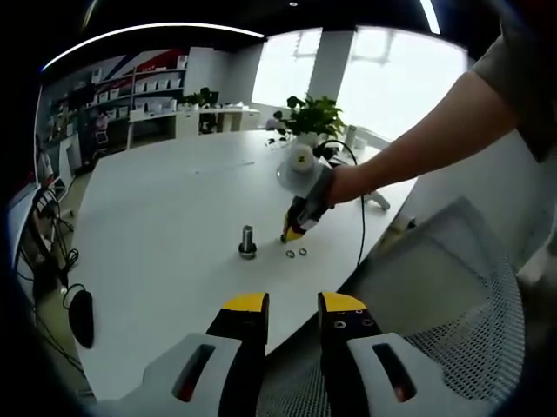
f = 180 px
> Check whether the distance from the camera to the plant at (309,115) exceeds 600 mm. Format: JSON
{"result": true}
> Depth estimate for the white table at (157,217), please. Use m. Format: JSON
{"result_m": 0.38}
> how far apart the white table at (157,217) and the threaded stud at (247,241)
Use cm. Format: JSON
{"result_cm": 27}
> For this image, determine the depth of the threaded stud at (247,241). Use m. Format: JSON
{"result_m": 0.33}
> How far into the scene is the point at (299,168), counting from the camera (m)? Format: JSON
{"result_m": 0.26}
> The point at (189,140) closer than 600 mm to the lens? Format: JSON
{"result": false}
